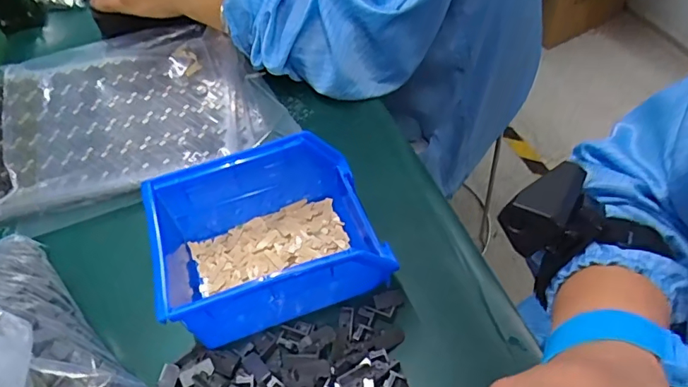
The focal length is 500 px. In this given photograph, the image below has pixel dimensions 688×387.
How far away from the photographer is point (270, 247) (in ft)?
1.181

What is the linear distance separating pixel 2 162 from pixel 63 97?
0.278 feet

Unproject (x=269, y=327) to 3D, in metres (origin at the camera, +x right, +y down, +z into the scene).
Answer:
(-0.049, 0.088, 0.325)

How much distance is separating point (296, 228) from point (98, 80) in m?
0.278

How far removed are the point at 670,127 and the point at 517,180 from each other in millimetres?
1216

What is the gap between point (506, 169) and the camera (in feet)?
4.757

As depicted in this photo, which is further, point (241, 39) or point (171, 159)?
point (241, 39)

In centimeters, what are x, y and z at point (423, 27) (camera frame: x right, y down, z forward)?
(6.9, -14.5, 43.2)

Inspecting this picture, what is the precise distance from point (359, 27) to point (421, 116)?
0.921ft

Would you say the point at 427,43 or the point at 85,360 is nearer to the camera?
the point at 85,360

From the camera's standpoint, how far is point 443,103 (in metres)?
0.654

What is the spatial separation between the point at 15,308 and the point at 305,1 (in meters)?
0.316

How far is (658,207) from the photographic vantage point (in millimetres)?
284

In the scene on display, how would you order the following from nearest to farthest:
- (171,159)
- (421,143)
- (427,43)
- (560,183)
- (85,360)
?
(85,360) → (560,183) → (171,159) → (427,43) → (421,143)

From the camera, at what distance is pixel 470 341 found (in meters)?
0.317

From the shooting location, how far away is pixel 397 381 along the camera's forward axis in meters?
0.294

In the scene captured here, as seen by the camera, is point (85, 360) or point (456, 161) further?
point (456, 161)

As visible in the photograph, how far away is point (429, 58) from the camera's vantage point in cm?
59.8

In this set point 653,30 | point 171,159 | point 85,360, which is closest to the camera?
point 85,360

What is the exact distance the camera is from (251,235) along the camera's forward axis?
1.209ft

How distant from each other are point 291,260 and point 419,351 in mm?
107

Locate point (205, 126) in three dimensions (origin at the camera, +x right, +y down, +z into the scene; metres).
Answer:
(-0.122, -0.059, 0.437)

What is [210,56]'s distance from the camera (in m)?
0.496
